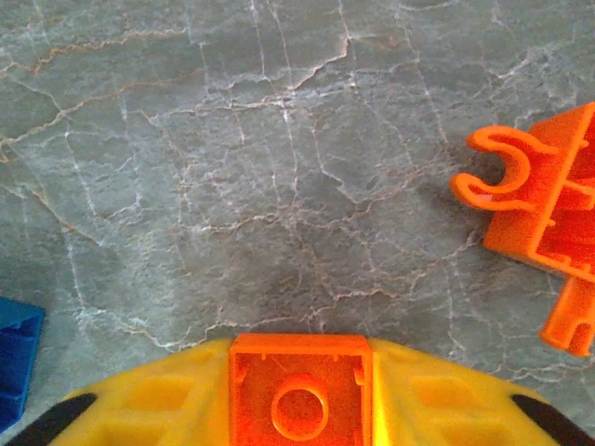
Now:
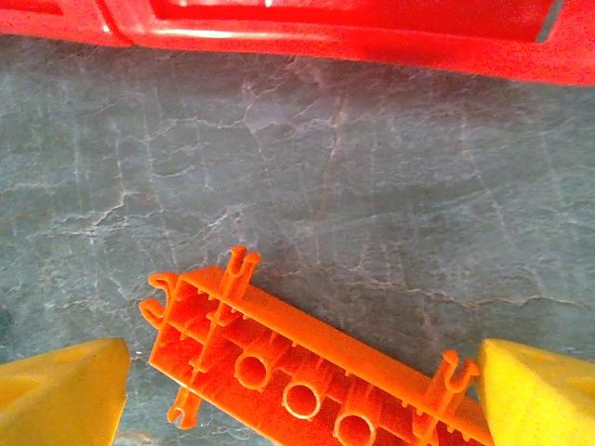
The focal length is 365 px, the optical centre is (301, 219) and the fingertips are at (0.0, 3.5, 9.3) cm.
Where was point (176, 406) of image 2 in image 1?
[576, 320]
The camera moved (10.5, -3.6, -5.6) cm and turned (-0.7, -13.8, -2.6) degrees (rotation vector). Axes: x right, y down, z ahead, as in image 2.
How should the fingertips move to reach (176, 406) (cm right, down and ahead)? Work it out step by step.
Match in image 1: (576, 320)
Lens distortion: small
With the camera's turn undone = (576, 320) rotated by (0.7, 13.8, 2.6) degrees = (740, 359)
Parallax in x = 740 - 176 = 564 px
Pixels from centre = 740 - 301 = 439 px
Depth = (focal length · move right - pixels from centre · move ahead) / parallax = (365 · 10.5 - 439 · (-5.6)) / 564 = (3832.5 - (-2458.4)) / 564 = 6290.9 / 564 = 11.2 cm
Right of the camera = (x - centre x) · depth / focal length = (176 - 301) · 11.2 / 365 = -3.8 cm
Down from the camera = (y - centre y) · depth / focal length = (406 - 219) · 11.2 / 365 = 5.7 cm
From the fingertips = (right, down, depth) - fingertips = (-3.8, 5.7, 11.2) - (0.0, 3.5, 9.3) = (-3.8, 2.2, 1.9) cm
Between the fingers? no
